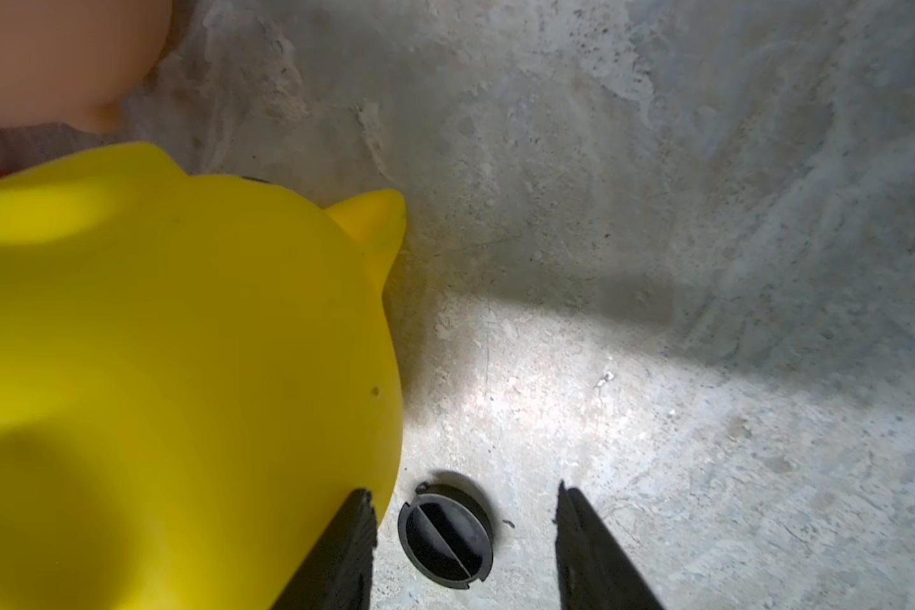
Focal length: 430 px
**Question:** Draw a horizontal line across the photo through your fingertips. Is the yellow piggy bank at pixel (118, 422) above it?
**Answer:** yes

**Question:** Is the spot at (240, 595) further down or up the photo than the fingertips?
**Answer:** down

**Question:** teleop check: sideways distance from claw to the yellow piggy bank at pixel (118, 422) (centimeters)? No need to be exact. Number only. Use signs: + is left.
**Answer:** +6

